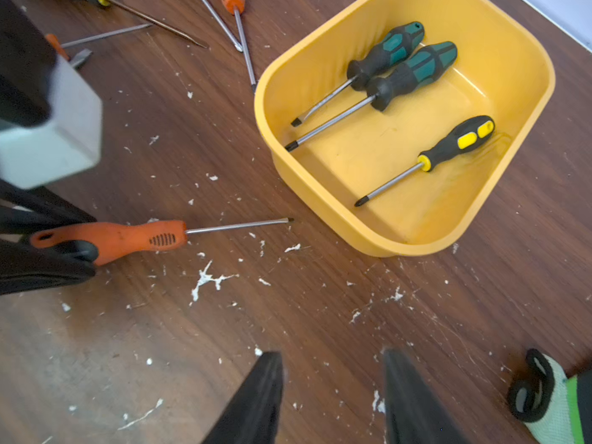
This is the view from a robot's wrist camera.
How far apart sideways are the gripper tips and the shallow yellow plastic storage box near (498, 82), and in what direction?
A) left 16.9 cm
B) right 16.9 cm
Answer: B)
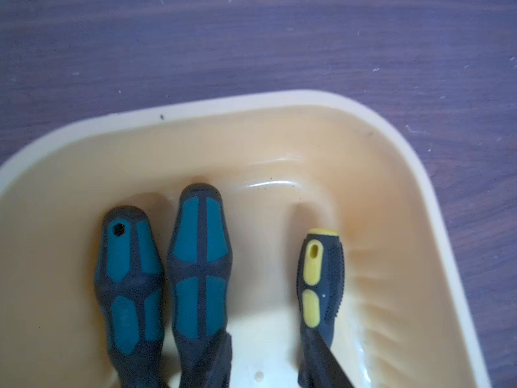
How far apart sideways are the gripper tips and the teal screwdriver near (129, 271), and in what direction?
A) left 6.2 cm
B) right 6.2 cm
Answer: A)
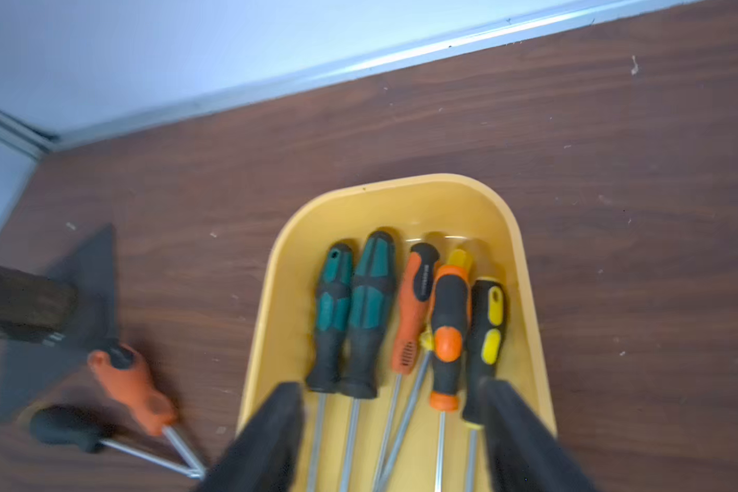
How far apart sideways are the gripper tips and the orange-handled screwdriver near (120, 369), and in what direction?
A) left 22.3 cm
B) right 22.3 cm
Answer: A)
